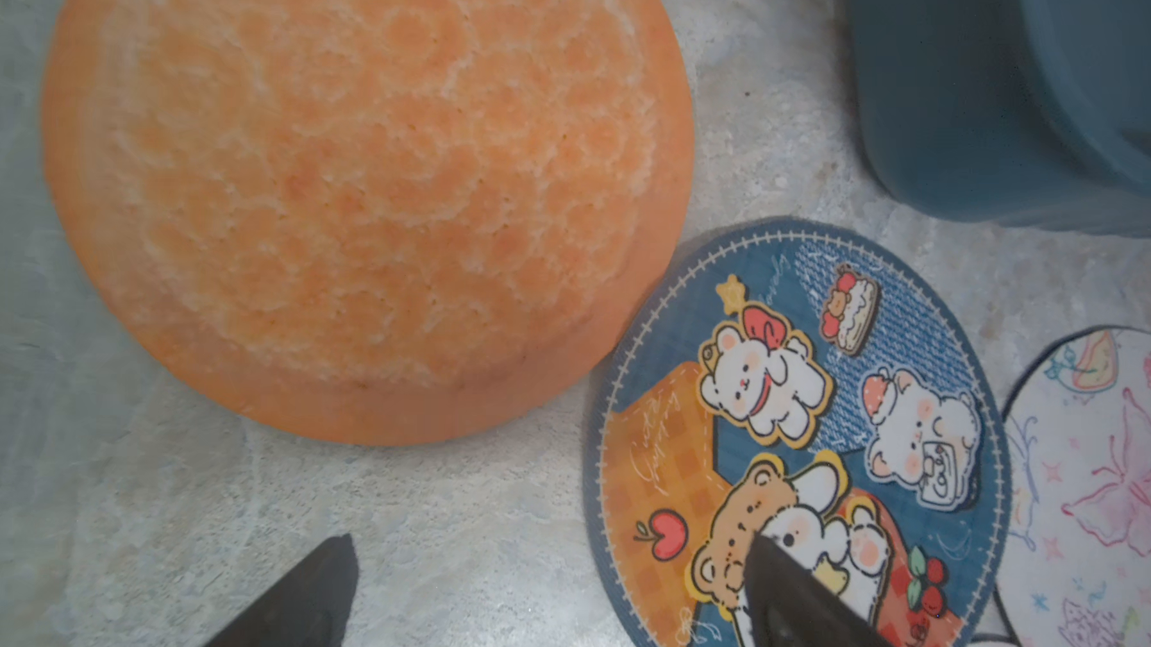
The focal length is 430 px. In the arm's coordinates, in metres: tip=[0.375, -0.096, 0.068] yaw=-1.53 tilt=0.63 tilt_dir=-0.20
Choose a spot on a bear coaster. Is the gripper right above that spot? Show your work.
Bear coaster: pixel (796, 416)
Going straight down, the gripper lands at: (529, 478)
Gap right in the image: about 0.104 m
Gap up in the image: about 0.017 m
Image right, in the arm's axes = (cos(yaw), sin(yaw)) = (cos(-1.53), sin(-1.53)) = (0.041, -0.999)
Image up, in the arm's axes = (-sin(yaw), cos(yaw)) = (0.999, 0.041)
Move = gap right * image right + gap up * image up = 0.104 * (0.041, -0.999) + 0.017 * (0.999, 0.041) = (0.021, -0.103) m
Goal = tip + move = (0.375, -0.096) + (0.021, -0.103) = (0.396, -0.199) m
Distance to move = sqrt(0.021^2 + (-0.103)^2) = 0.105 m
Lined up (within 0.02 m)? 0.105 >= 0.02, so no
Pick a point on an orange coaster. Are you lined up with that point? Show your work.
Orange coaster: pixel (369, 106)
Going straight down, the gripper lands at: (529, 478)
Gap right in the image: about -0.054 m
Gap up in the image: about 0.113 m
Image right, in the arm's axes = (cos(yaw), sin(yaw)) = (cos(-1.53), sin(-1.53)) = (0.041, -0.999)
Image up, in the arm's axes = (-sin(yaw), cos(yaw)) = (0.999, 0.041)
Move = gap right * image right + gap up * image up = -0.054 * (0.041, -0.999) + 0.113 * (0.999, 0.041) = (0.111, 0.059) m
Goal = tip + move = (0.375, -0.096) + (0.111, 0.059) = (0.486, -0.037) m
Distance to move = sqrt(0.111^2 + 0.059^2) = 0.126 m
Lined up (within 0.02 m)? 0.126 >= 0.02, so no
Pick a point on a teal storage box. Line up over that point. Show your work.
Teal storage box: pixel (1014, 7)
Going straight down, the gripper lands at: (529, 478)
Gap right in the image: about 0.135 m
Gap up in the image: about 0.133 m
Image right, in the arm's axes = (cos(yaw), sin(yaw)) = (cos(-1.53), sin(-1.53)) = (0.041, -0.999)
Image up, in the arm's axes = (-sin(yaw), cos(yaw)) = (0.999, 0.041)
Move = gap right * image right + gap up * image up = 0.135 * (0.041, -0.999) + 0.133 * (0.999, 0.041) = (0.138, -0.129) m
Goal = tip + move = (0.375, -0.096) + (0.138, -0.129) = (0.513, -0.225) m
Distance to move = sqrt(0.138^2 + (-0.129)^2) = 0.189 m
Already lined up (within 0.02 m)? 0.189 >= 0.02, so no
